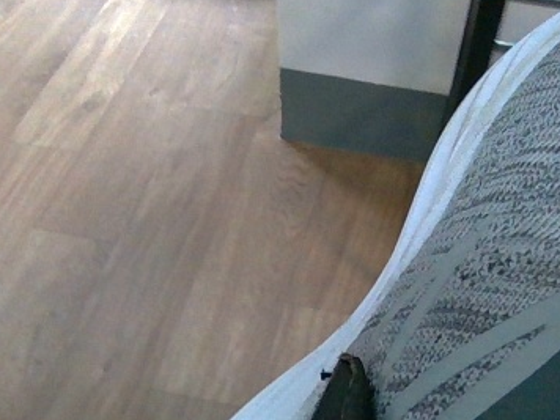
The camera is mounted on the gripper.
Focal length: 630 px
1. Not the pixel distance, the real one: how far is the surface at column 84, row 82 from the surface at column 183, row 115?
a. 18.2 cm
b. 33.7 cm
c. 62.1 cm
a. 18.2 cm
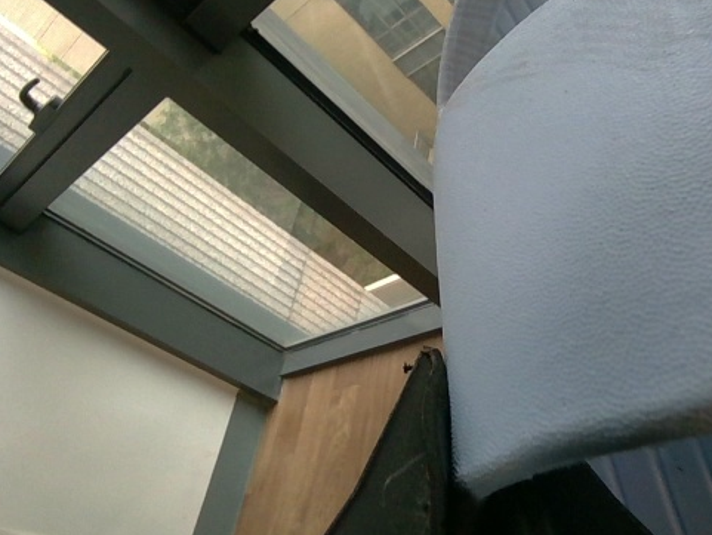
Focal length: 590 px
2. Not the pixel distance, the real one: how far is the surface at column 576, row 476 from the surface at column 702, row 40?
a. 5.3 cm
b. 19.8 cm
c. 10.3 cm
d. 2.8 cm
a. 5.3 cm
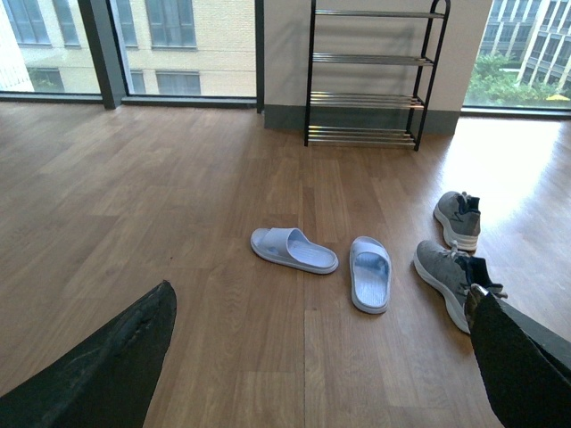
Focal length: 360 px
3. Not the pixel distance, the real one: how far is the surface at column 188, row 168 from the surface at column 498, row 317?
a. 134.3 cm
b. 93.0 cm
a. 134.3 cm
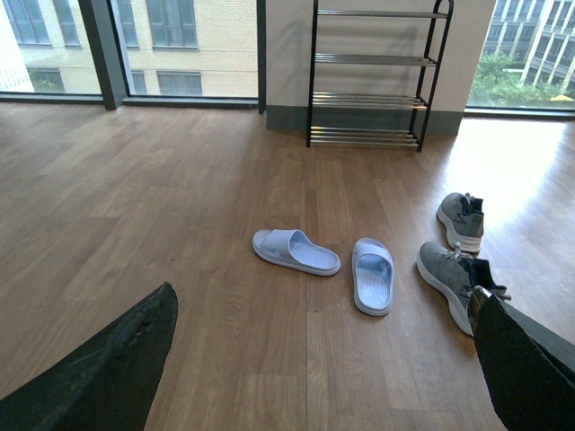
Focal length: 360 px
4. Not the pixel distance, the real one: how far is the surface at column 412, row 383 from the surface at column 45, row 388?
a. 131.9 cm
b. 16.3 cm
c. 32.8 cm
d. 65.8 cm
d. 65.8 cm
